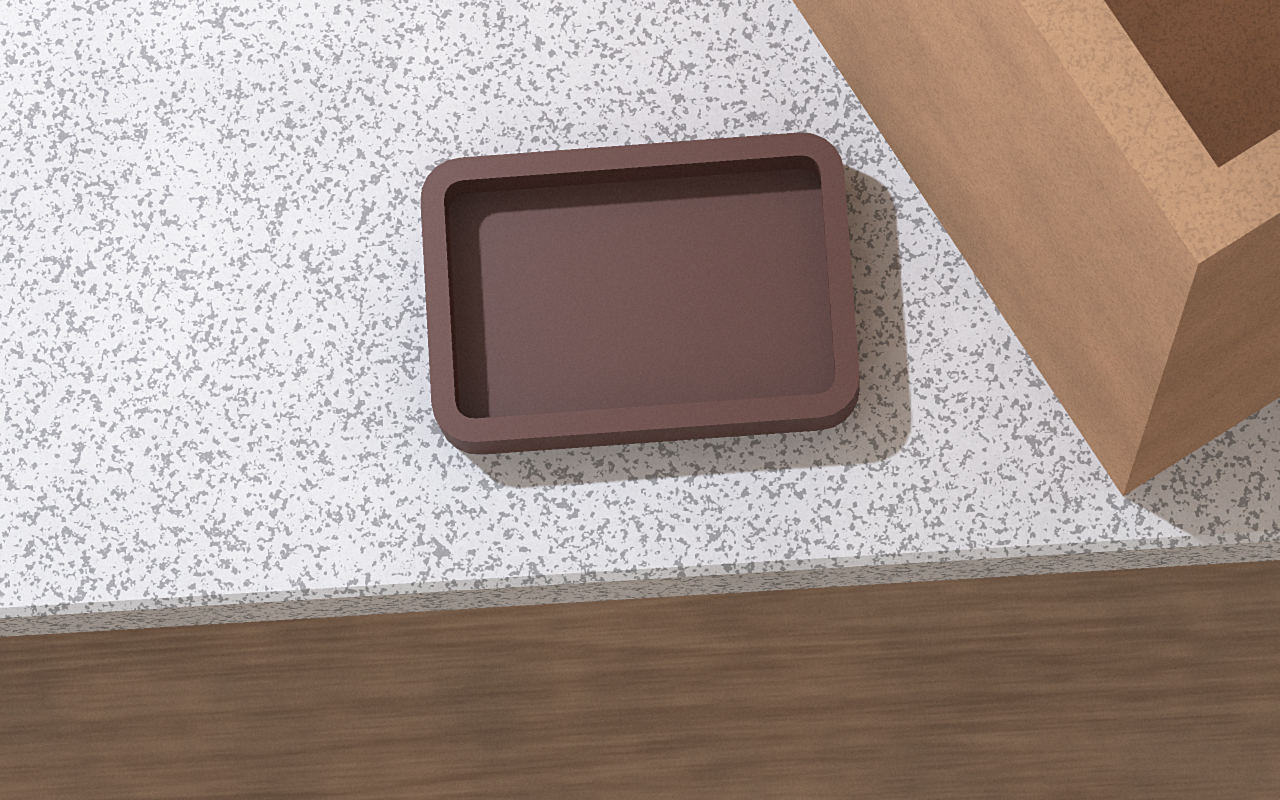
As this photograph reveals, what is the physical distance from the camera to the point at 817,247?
0.963 metres

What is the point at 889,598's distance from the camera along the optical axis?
5.634 feet

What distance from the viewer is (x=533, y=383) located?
0.960 metres

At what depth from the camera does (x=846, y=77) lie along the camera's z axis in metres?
0.970

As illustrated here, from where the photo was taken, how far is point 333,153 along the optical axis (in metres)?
0.976

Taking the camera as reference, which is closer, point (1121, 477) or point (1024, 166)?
point (1024, 166)

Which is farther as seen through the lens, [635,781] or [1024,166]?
[635,781]

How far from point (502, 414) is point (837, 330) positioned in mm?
76

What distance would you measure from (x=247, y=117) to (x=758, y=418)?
0.137m

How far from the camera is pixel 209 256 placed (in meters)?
0.973

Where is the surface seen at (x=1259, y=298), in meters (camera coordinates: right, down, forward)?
(0.115, -0.019, 0.810)

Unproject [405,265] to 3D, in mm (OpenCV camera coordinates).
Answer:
(-52, -30, 970)

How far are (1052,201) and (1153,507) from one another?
5.60 inches

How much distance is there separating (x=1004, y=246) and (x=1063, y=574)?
82.1 cm

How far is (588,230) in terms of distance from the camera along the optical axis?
38.06 inches

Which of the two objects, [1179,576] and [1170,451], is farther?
[1179,576]

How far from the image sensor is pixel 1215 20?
38.15 inches
